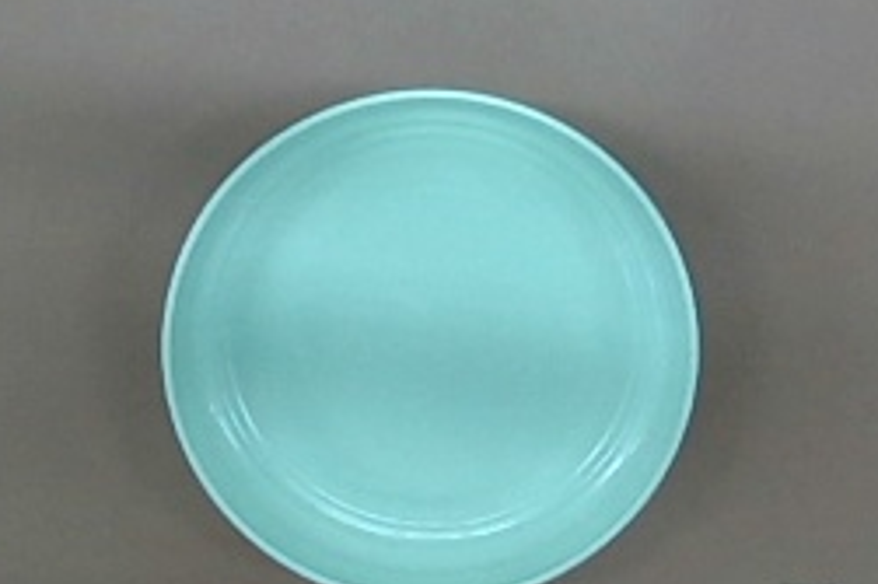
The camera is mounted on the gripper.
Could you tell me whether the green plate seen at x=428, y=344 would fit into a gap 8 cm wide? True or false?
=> false
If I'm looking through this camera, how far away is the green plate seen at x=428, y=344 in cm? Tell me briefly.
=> The green plate seen at x=428, y=344 has a depth from the camera of 52.3 cm.
